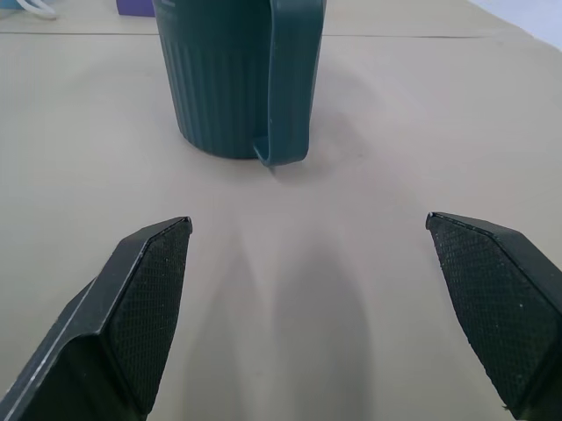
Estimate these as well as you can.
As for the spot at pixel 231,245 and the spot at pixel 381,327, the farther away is the spot at pixel 231,245.
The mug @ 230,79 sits 15.3 centimetres from the camera.
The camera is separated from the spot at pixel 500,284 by 6.9 centimetres.
